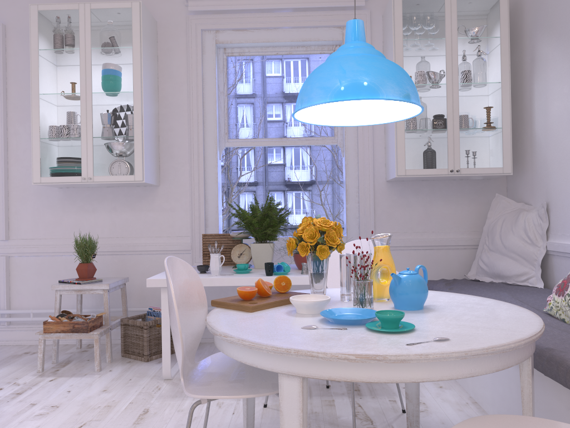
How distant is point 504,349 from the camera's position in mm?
1278

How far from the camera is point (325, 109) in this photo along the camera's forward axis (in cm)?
239

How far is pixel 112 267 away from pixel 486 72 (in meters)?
3.18

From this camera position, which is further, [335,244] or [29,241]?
[29,241]

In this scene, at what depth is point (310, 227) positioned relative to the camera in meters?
1.97

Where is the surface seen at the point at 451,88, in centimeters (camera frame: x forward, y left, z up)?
(349, -118, 88)

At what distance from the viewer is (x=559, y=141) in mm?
3086

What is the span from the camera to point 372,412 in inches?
95.9

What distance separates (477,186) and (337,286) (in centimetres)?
180

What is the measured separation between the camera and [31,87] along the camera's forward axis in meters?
3.57

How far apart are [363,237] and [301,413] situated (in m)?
2.68

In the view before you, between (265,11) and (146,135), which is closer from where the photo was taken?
(146,135)

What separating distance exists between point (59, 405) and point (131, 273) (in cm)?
145

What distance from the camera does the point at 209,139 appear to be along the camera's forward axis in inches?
156

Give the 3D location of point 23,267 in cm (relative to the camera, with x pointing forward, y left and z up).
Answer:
(396, 210, -43)

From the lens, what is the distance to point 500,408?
2.24 m

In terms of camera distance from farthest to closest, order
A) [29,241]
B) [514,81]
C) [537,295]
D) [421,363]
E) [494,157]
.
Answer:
[29,241] > [514,81] > [494,157] > [537,295] > [421,363]

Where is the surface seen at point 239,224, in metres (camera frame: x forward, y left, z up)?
(3.34, 0.31, -0.07)

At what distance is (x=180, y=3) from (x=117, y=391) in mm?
2917

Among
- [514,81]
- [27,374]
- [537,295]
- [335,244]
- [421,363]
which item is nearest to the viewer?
[421,363]

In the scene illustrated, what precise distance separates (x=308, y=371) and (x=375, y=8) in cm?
338

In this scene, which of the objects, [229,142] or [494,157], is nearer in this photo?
[494,157]

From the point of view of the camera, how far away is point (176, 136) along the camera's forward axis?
12.9 feet
